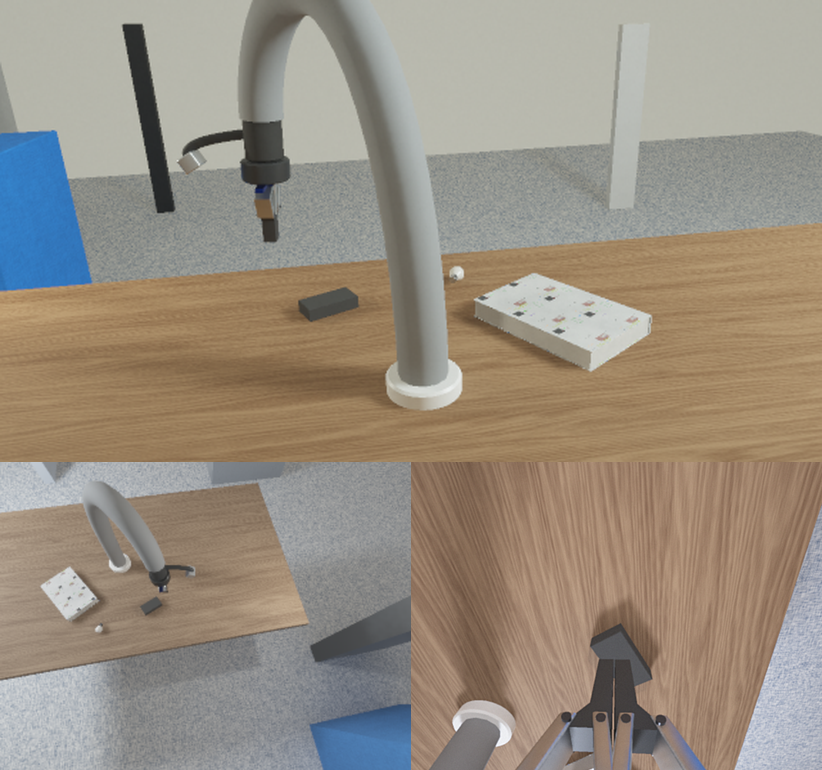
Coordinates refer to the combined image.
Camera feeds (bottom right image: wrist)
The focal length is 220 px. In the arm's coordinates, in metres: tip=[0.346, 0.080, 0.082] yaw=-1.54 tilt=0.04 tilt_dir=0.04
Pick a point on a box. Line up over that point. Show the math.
Box: pixel (621, 648)
Going straight down, the gripper lands at: (615, 600)
Offset right in the picture ≈ 0.007 m
Offset up in the picture ≈ -0.051 m
Picture right, in the arm's axes = (cos(yaw), sin(yaw)) = (cos(-1.54), sin(-1.54)) = (0.031, -1.000)
Picture up, in the arm's axes = (-sin(yaw), cos(yaw)) = (1.000, 0.031)
Move = offset right · picture right + offset up · picture up = 0.007 · (0.031, -1.000) + (-0.051) · (1.000, 0.031) = (-0.051, -0.009) m
Goal = tip + move = (0.346, 0.080) + (-0.051, -0.009) = (0.295, 0.071) m
Length of the move = √((-0.051)² + (-0.009)²) = 0.052 m
Lined up already (within 0.02 m)? 0.052 ≥ 0.02, so no
